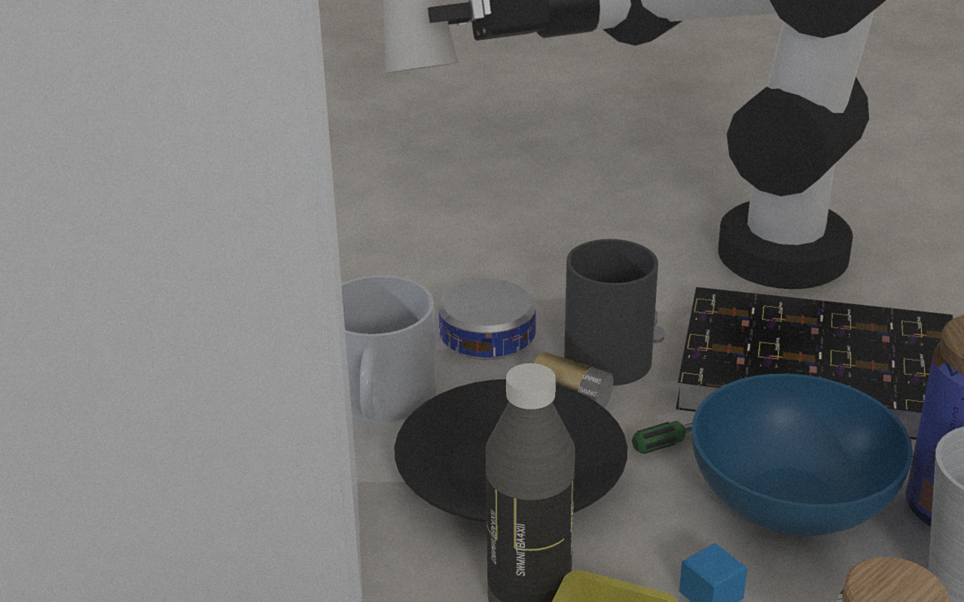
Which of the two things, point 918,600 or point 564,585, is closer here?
point 918,600

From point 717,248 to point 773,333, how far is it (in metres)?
0.195

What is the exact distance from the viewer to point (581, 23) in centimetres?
142.2

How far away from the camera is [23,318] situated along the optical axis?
0.728m

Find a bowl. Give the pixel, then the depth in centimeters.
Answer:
[800,452], 102.6 centimeters

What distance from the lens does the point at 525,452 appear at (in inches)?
32.26

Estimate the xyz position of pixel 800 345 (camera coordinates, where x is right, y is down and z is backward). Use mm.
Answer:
(265, 37, -1116)

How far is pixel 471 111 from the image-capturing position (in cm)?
159.4

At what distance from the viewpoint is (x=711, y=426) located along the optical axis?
3.312ft

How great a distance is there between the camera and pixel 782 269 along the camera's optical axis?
4.036ft

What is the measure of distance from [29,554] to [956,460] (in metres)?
0.596

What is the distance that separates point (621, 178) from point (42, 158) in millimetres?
849

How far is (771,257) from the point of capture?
122.9 centimetres

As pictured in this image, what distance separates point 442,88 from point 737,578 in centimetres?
91.3

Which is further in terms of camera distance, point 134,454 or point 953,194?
point 953,194

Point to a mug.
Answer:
(611, 310)

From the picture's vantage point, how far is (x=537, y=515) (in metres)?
0.838

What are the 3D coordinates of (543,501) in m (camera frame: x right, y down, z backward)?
(0.038, 0.125, -0.833)

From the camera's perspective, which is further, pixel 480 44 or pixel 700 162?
pixel 480 44
